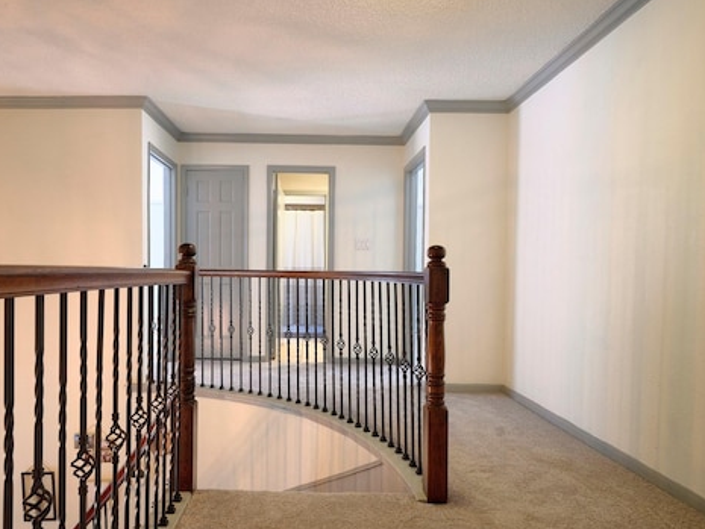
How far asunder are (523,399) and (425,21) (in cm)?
295

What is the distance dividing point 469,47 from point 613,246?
159 centimetres

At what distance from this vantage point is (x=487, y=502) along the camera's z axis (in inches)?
91.1

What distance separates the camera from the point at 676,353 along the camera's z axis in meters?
2.45

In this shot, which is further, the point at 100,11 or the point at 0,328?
the point at 0,328

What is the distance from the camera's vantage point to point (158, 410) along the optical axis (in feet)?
6.12

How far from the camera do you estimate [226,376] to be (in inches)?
184

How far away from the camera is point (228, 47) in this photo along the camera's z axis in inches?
125

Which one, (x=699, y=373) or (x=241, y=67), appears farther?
(x=241, y=67)

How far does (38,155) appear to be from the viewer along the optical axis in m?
4.08

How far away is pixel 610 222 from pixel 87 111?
4233 millimetres

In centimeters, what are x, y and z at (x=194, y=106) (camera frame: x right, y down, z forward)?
(-150, -150, 435)

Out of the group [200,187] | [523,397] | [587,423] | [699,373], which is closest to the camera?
[699,373]

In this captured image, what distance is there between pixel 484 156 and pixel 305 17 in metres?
2.22

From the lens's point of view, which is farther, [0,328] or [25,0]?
[0,328]

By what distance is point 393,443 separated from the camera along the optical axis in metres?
2.92

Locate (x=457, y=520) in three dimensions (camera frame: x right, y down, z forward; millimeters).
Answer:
(441, 1105, 2133)

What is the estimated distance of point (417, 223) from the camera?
209 inches

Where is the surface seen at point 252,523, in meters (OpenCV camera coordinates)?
(-0.43, 1.09, 1.99)

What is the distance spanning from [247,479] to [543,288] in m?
3.47

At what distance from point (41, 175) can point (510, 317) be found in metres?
4.42

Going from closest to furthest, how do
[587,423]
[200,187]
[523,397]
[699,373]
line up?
[699,373] → [587,423] → [523,397] → [200,187]

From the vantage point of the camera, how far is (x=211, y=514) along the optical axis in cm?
203
